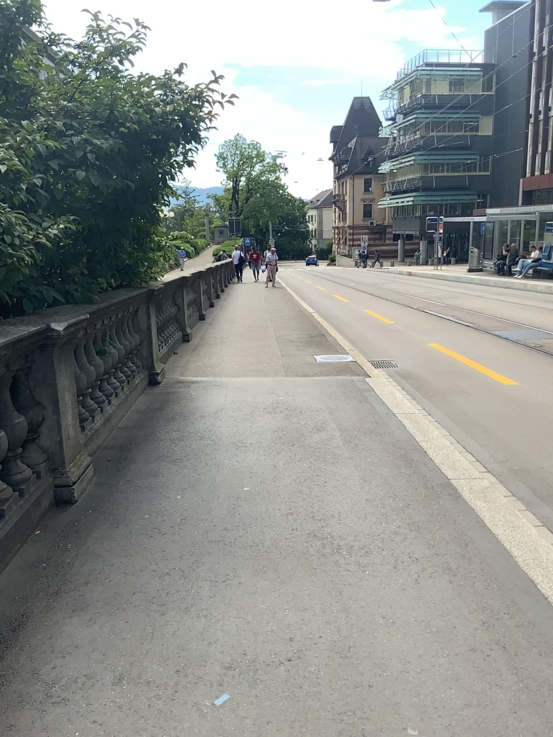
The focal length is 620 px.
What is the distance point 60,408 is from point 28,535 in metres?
0.72

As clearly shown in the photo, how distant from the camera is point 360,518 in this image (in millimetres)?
3377

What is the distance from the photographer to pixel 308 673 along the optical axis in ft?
7.00

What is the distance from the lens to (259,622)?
243 cm

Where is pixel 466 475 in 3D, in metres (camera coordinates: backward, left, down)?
(-4.09, -1.27, 0.76)

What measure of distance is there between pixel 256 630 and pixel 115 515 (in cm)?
128

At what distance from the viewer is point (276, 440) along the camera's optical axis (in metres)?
4.61

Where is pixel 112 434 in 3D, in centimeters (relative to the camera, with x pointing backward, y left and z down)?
(-475, 126, 57)

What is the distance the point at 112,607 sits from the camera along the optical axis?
2.50 meters

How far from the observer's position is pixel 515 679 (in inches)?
83.5

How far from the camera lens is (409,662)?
2203 mm

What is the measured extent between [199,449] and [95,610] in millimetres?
1991

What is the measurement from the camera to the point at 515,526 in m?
3.30

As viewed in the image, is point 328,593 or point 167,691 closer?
point 167,691

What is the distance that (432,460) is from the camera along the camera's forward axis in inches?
170

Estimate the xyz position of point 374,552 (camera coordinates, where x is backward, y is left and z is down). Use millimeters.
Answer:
(-3002, -484, 939)

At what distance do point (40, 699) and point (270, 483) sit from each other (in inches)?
78.9

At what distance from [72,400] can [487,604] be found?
96.2 inches

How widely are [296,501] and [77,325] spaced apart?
64.5 inches
